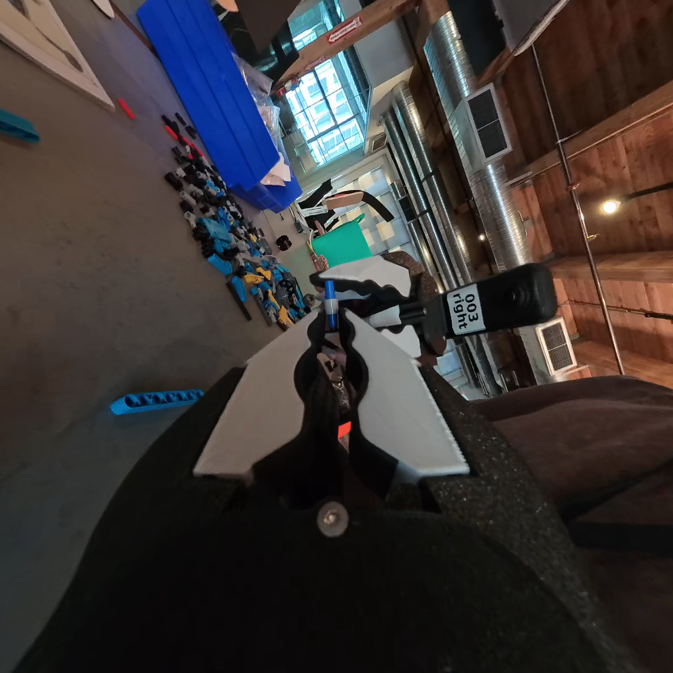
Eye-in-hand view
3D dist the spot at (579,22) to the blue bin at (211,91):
3.67 meters
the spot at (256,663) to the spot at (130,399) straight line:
0.13 meters
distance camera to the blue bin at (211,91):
0.42 meters
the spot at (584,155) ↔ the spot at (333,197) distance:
2.97 meters
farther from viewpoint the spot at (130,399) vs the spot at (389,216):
The spot at (389,216)
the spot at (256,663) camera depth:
0.04 meters
